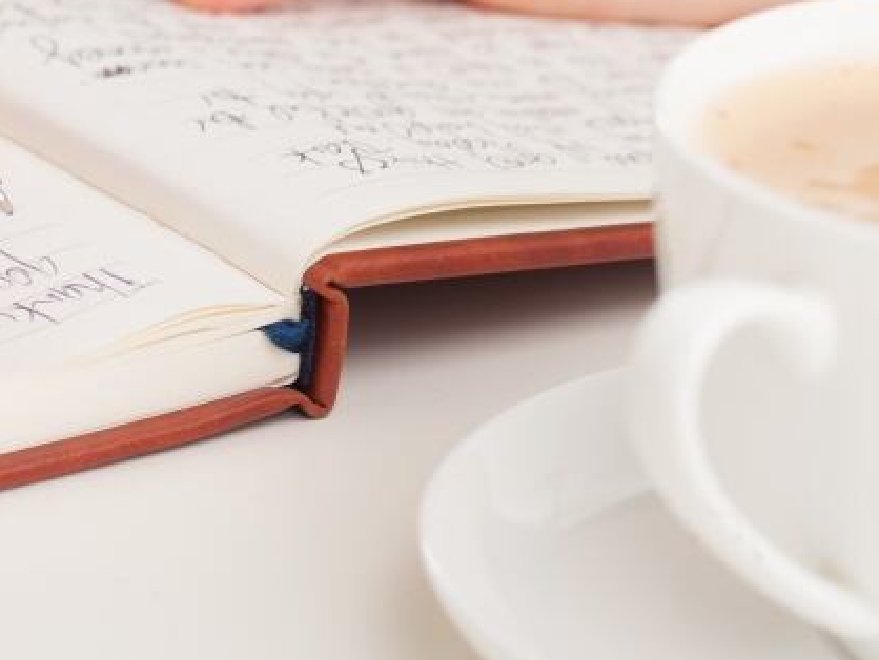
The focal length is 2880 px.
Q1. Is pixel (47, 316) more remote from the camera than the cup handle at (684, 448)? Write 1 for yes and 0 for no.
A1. 1

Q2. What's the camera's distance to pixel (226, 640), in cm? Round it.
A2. approximately 44cm

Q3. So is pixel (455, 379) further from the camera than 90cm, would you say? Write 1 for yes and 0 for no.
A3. 0

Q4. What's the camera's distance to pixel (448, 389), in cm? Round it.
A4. approximately 52cm

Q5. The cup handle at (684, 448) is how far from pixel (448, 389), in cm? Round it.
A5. approximately 13cm

